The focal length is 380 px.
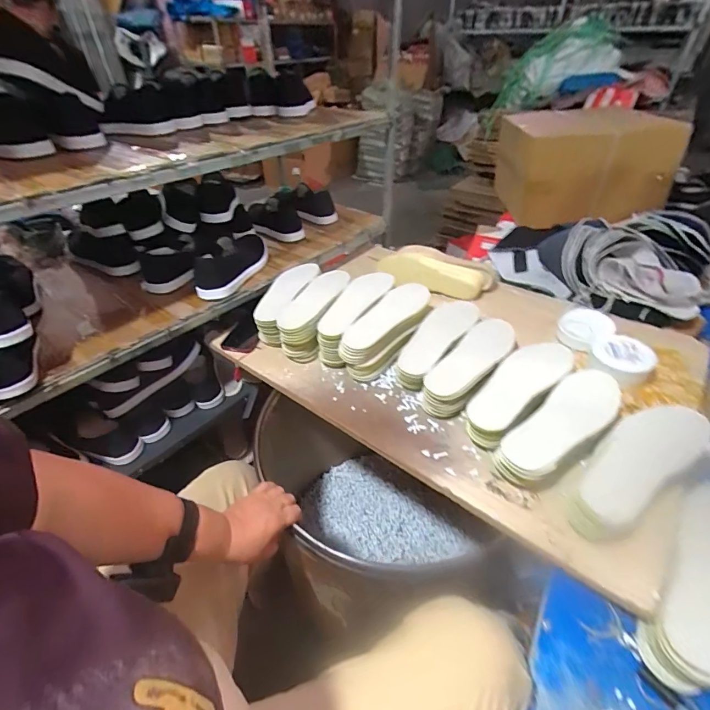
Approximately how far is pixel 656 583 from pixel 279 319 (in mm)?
734

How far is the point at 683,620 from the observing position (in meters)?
0.433

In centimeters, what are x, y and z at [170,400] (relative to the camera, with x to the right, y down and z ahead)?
(-46.9, 11.7, 97.7)

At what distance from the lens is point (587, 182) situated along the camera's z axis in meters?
1.298

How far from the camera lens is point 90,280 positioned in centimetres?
100.1

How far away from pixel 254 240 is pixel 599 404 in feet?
2.856

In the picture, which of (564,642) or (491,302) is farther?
(491,302)

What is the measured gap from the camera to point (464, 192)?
254.7 centimetres

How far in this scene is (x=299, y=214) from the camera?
4.007 ft

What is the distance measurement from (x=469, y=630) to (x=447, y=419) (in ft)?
1.054

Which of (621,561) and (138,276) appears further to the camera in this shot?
(138,276)

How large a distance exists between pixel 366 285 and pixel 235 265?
311 mm

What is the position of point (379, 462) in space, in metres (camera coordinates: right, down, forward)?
(0.073, 0.321, 1.149)

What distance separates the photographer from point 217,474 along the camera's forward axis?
2.306 feet

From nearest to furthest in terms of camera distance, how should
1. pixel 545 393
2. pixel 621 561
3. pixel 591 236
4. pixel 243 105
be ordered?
pixel 621 561 → pixel 545 393 → pixel 591 236 → pixel 243 105

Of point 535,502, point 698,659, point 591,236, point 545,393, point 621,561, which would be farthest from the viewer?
point 591,236

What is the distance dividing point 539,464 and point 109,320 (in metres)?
0.863

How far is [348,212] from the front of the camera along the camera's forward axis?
131.5 cm

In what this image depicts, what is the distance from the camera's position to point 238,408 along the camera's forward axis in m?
1.050

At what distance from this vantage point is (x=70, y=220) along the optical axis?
1.268 meters

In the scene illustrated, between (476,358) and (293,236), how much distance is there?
0.641 m

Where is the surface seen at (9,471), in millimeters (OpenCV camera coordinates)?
(-240, 81, 266)
